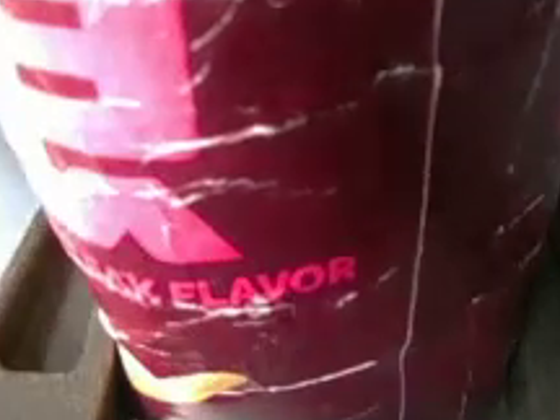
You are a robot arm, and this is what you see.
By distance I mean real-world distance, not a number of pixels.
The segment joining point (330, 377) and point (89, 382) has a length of twenty-four millimetres.
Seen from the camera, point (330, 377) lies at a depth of seventy-nine millimetres.
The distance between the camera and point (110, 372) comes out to eighty-seven millimetres.
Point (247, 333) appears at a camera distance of seventy-two millimetres.
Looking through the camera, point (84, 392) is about eighty-four millimetres away.
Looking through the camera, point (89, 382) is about eighty-five millimetres away.
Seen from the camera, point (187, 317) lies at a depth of seventy millimetres.
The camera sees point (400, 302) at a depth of seventy-three millimetres.
